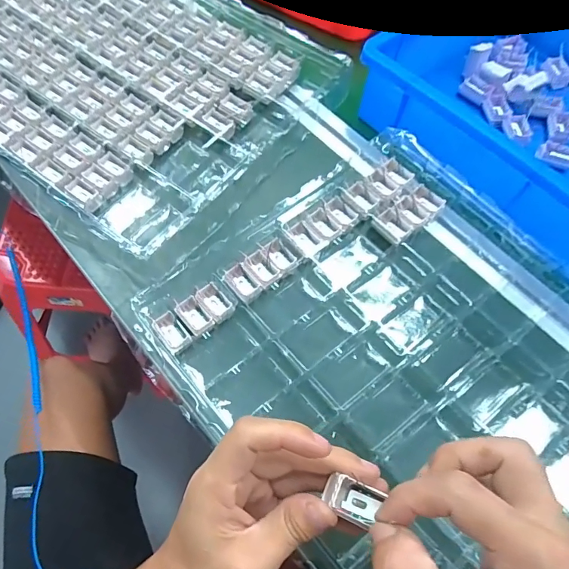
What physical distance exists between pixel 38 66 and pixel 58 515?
0.515 metres

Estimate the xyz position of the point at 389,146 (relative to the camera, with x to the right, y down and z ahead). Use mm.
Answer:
(98, -135, 493)

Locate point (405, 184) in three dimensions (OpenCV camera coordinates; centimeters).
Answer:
(11.4, -9.4, 48.4)

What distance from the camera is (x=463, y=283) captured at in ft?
1.455

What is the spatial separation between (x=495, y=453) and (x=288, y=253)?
0.256m

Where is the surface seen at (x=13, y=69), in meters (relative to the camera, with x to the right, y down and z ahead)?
(-0.322, -0.249, 0.494)

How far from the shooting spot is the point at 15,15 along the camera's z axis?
21.34 inches

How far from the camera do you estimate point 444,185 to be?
1.586ft

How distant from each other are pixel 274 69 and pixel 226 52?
6.3 centimetres

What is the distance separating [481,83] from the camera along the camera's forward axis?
0.596 metres

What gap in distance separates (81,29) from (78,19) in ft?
0.071

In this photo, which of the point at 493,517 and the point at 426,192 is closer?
the point at 493,517

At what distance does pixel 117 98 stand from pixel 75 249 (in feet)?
0.635

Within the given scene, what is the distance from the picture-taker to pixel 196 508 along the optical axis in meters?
0.206

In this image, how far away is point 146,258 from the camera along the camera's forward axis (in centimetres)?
39.4

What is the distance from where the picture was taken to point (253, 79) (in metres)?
0.538

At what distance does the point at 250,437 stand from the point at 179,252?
253 millimetres

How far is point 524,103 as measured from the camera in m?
0.579

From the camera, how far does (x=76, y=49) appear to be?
0.525 meters

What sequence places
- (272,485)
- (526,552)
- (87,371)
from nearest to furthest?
(526,552), (272,485), (87,371)

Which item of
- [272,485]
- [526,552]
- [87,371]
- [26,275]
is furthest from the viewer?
[26,275]

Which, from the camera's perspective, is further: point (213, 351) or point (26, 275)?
point (26, 275)

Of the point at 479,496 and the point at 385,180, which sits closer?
the point at 479,496
